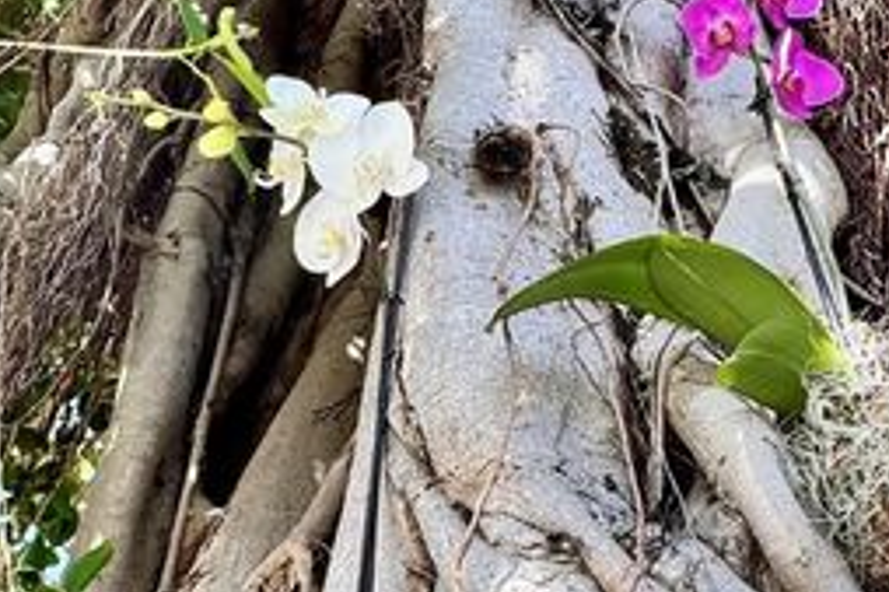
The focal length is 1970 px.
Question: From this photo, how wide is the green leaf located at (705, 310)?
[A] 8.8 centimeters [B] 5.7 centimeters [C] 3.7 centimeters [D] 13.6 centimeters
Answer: [B]

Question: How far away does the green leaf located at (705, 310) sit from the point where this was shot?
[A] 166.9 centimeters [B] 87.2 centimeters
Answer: [B]

